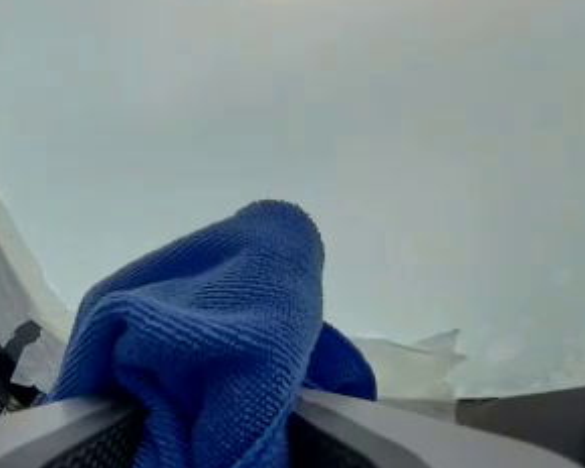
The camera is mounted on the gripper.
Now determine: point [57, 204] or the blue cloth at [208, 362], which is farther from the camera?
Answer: Between the blue cloth at [208, 362] and point [57, 204], the one that lies farther from the camera is point [57, 204].
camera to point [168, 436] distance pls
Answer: Point [168, 436] sits 77 mm from the camera.
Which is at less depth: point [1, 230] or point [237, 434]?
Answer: Depth-wise, of point [1, 230] and point [237, 434], the nearer is point [237, 434].
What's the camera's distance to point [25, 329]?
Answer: The picture puts point [25, 329] at a depth of 203 mm.
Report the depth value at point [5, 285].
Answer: Point [5, 285] appears at a camera distance of 190 mm.
